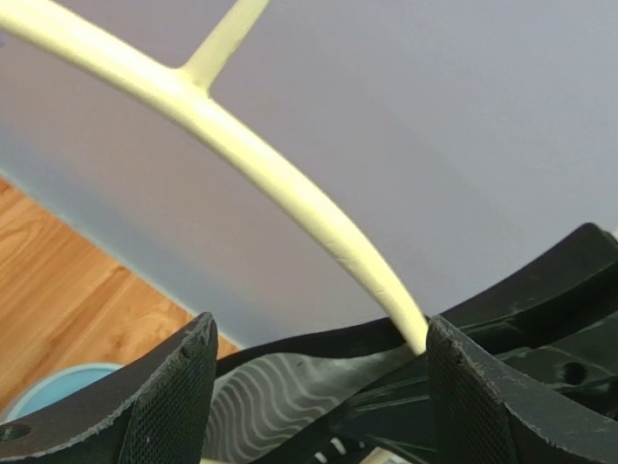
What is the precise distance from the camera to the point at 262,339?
2.626ft

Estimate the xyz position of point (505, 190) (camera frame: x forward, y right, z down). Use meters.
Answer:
(0.600, 0.210, -0.043)

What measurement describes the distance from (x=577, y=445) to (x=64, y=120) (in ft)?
2.353

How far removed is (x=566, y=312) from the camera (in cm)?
20.5

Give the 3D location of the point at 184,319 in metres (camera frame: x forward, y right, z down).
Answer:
(0.740, -0.162, 0.114)

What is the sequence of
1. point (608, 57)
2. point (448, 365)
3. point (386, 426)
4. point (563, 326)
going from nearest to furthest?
point (448, 365) < point (386, 426) < point (563, 326) < point (608, 57)

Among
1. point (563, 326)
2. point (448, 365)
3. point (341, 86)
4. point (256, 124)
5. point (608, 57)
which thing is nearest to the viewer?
point (448, 365)

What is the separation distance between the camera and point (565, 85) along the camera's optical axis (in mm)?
530

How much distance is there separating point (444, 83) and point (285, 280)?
31.8cm

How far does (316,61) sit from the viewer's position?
0.575m

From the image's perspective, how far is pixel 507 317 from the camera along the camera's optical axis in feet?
0.662

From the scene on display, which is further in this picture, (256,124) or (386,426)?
(256,124)

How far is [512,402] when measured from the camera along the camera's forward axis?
8.8cm

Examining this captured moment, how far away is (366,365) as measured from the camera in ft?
0.619

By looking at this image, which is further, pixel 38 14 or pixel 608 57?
pixel 608 57

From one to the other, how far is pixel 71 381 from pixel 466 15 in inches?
19.05

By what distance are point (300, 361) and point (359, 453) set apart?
0.131ft

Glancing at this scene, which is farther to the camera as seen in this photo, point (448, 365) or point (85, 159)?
point (85, 159)

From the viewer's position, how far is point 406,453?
188 millimetres

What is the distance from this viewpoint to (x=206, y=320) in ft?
0.463

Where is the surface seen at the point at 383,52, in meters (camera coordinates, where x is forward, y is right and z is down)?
(0.555, 0.072, -0.173)

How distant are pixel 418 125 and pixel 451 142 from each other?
0.039 meters

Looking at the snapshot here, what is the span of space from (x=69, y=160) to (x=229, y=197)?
209mm
